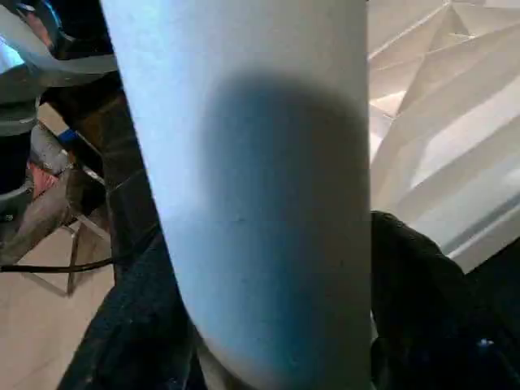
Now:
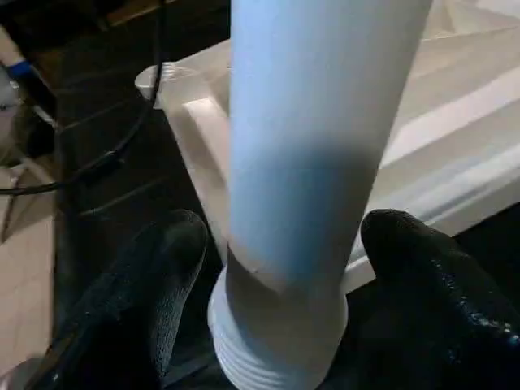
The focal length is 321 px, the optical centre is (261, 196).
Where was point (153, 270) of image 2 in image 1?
on the gripper
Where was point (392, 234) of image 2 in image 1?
on the gripper
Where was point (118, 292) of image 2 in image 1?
on the gripper
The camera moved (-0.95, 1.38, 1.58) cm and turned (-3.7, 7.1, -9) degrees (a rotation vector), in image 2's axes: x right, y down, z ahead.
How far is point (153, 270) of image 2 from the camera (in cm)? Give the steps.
Match in image 1: it moves with the camera, so can't triangulate
Depth by eye ~ 7.0 cm
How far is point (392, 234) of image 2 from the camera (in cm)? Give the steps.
Match in image 1: it moves with the camera, so can't triangulate
Depth by eye ~ 8.5 cm
